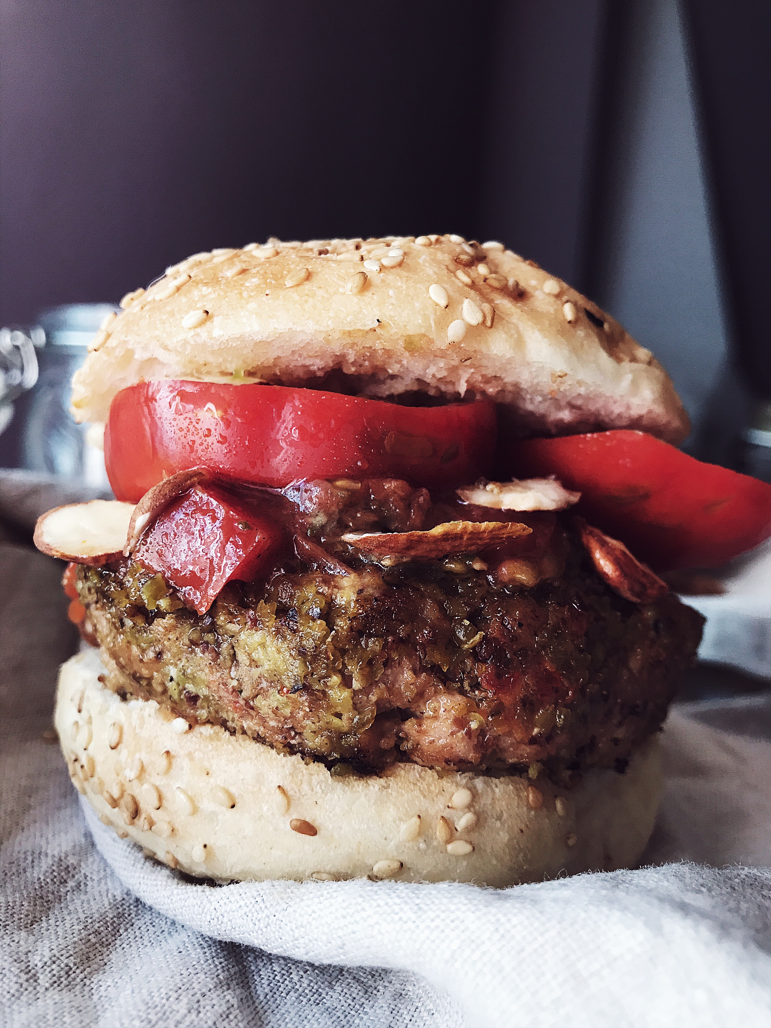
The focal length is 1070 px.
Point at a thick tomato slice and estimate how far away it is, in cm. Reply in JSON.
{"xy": [290, 437], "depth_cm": 13.9}
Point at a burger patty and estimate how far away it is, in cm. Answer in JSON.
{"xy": [407, 653], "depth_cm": 13.3}
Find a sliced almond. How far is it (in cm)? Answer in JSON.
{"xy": [437, 538], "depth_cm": 13.2}
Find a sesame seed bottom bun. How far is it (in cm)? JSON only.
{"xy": [335, 814], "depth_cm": 13.3}
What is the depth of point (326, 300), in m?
0.14
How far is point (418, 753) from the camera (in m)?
0.14
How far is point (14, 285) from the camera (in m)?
0.38
